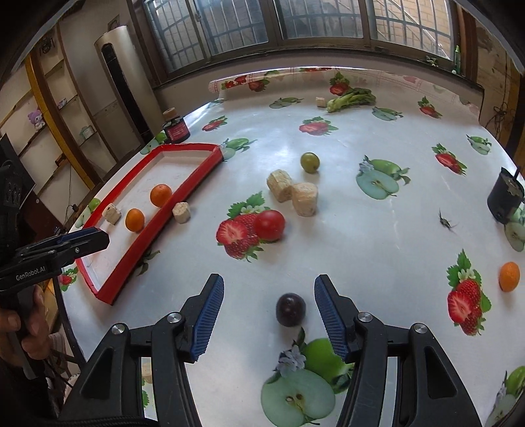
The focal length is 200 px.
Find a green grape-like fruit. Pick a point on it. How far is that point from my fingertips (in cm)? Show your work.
Where the fingertips would meet: at (269, 281), depth: about 12.9 cm
Green grape-like fruit: at (309, 162), depth: about 25.1 cm
Ahead = object depth - fingertip depth = 25.1 - 12.9 = 12.2 cm
Right of the fingertips: about 5.3 cm
Down from the fingertips: about -12.0 cm
Straight-line distance = sqrt(ahead^2 + right^2 + down^2) = sqrt(12.2^2 + 5.3^2 + (-12.0)^2) = 17.9 cm
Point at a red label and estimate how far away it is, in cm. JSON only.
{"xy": [177, 130], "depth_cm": 41.9}
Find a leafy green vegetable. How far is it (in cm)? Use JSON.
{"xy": [353, 99], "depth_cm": 38.2}
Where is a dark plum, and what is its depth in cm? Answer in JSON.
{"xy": [290, 309], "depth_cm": 14.4}
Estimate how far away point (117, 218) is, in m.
0.294
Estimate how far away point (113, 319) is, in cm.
18.1
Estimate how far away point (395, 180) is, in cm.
23.0
